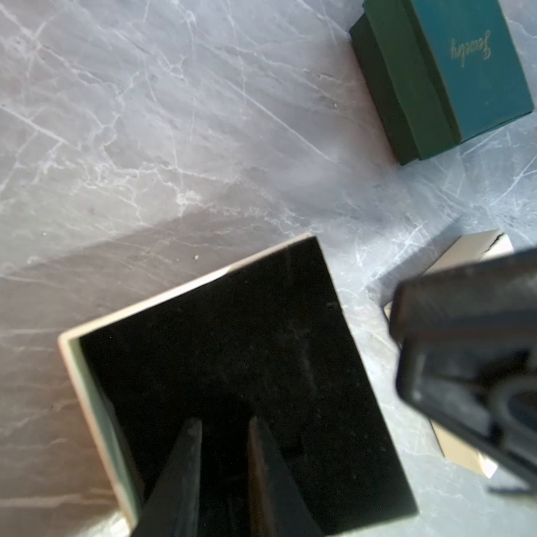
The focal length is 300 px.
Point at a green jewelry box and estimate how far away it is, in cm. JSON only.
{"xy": [466, 70], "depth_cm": 15.4}
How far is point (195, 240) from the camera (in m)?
0.13
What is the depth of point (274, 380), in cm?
9.8
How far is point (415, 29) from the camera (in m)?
0.15
